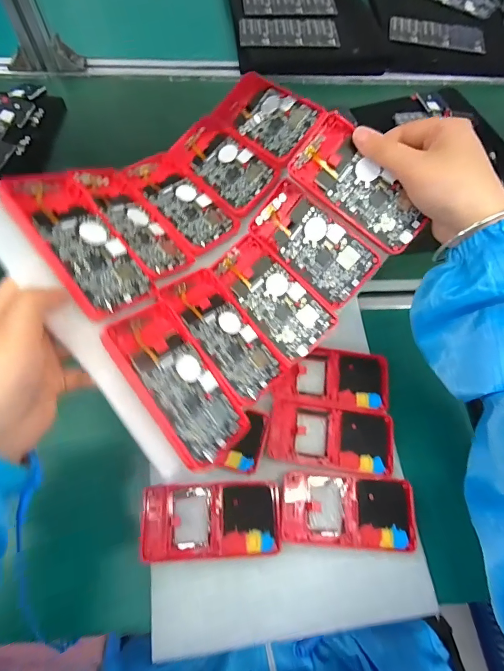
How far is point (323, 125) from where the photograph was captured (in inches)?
12.29

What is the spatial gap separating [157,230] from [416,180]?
0.226m

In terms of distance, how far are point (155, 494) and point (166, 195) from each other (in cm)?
28.9

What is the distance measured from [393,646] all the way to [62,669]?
43.53 inches

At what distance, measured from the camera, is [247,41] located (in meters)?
0.617

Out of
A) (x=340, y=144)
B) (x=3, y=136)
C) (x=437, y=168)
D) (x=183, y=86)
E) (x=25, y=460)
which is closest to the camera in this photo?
(x=25, y=460)

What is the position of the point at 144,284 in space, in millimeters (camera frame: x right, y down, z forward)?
(-86, -41, 296)

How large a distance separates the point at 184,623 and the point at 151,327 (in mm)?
249

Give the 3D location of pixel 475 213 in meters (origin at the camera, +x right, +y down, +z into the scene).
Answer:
(0.158, -0.087, 0.261)

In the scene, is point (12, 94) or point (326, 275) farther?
point (12, 94)

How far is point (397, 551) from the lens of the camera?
331mm

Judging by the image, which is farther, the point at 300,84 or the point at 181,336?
the point at 300,84

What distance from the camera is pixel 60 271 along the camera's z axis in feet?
0.863

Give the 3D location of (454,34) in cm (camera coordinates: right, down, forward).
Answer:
(36.3, -54.0, 66.0)

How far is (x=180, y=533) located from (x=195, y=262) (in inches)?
9.75

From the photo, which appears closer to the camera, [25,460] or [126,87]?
[25,460]

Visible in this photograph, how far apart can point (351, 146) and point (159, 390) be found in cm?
25.2

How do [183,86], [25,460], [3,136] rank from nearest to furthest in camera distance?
[25,460]
[3,136]
[183,86]

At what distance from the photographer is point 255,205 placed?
35.9cm

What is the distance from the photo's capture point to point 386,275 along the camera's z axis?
0.516m

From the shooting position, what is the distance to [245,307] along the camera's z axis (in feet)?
1.125

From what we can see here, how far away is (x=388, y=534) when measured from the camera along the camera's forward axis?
336 millimetres

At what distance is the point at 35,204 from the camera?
28.1cm
